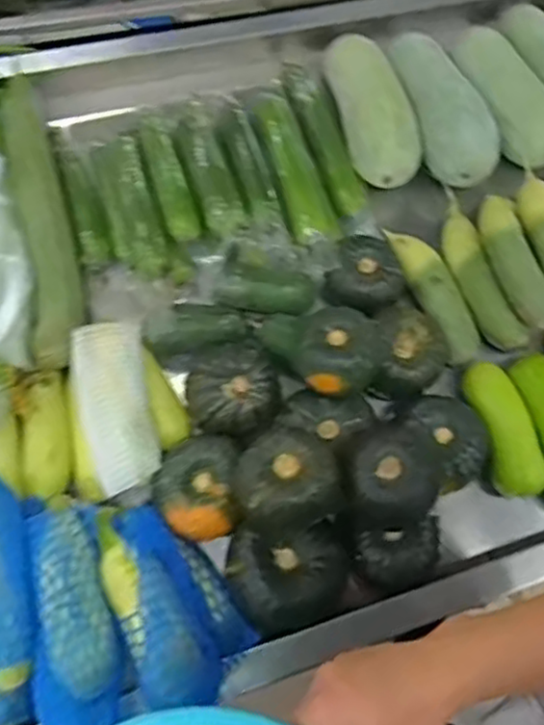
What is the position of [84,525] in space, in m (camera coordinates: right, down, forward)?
(-0.194, 0.165, 0.784)

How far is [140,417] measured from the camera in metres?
0.808

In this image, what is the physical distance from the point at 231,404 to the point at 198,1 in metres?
0.655

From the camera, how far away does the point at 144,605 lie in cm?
71.8

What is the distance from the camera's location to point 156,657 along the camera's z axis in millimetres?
690

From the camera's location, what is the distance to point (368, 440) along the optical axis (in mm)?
772

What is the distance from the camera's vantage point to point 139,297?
0.904 m

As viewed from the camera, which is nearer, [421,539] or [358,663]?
[358,663]

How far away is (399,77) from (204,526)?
662mm

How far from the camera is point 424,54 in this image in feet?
3.055

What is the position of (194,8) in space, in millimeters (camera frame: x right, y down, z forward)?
(-122, -554, 1032)

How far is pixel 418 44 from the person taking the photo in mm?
941

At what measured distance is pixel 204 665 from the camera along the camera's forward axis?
27.96 inches

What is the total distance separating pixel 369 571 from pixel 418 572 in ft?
0.172

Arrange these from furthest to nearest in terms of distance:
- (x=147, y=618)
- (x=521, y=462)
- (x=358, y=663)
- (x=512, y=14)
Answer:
(x=512, y=14) → (x=521, y=462) → (x=147, y=618) → (x=358, y=663)

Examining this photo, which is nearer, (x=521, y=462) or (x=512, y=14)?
(x=521, y=462)

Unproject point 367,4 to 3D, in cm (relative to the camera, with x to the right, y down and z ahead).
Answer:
(15.6, -58.8, 106.4)

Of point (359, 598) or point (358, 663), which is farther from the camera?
point (359, 598)

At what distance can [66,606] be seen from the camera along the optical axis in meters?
0.711

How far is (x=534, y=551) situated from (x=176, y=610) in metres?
0.380

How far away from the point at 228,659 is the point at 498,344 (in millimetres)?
481

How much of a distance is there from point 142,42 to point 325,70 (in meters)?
0.295

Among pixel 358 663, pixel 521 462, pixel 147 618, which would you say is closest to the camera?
pixel 358 663
